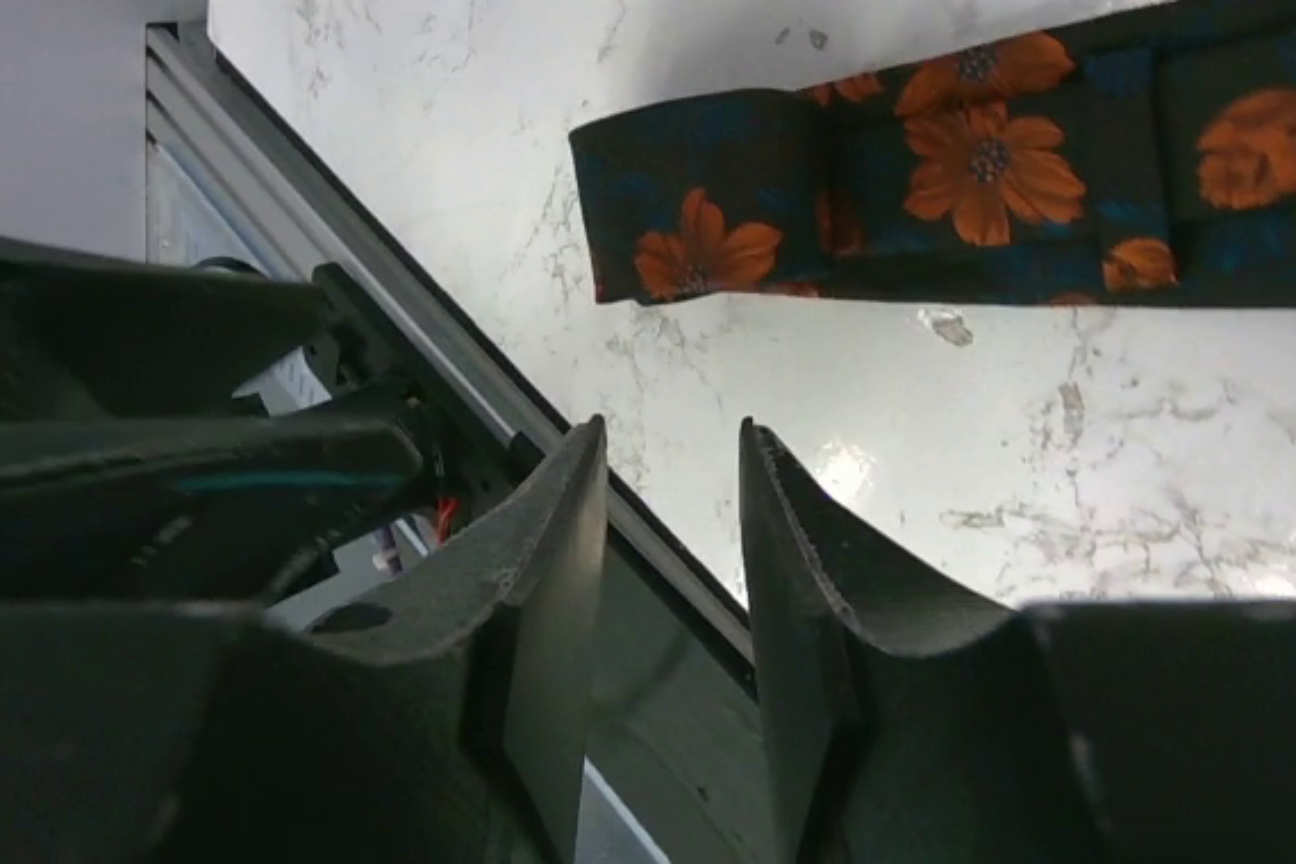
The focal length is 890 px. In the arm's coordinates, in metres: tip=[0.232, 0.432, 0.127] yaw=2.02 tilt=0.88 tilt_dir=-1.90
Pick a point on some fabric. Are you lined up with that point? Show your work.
Fabric: at (1203, 148)
Going straight down, the gripper lands at: (948, 306)
Error right in the picture ~ 0.054 m
Error up in the picture ~ 0.045 m
Picture right, in the arm's axes = (cos(yaw), sin(yaw)) = (cos(2.02), sin(2.02)) = (-0.434, 0.901)
Picture up, in the arm's axes = (-sin(yaw), cos(yaw)) = (-0.901, -0.434)
Move = error right * picture right + error up * picture up = 0.054 * (-0.434, 0.901) + 0.045 * (-0.901, -0.434) = (-0.064, 0.029) m
Goal = tip + move = (0.232, 0.432) + (-0.064, 0.029) = (0.168, 0.461) m
Length of the move = sqrt((-0.064)**2 + 0.029**2) = 0.070 m
Lined up (within 0.02 m)? 0.070 >= 0.02, so no
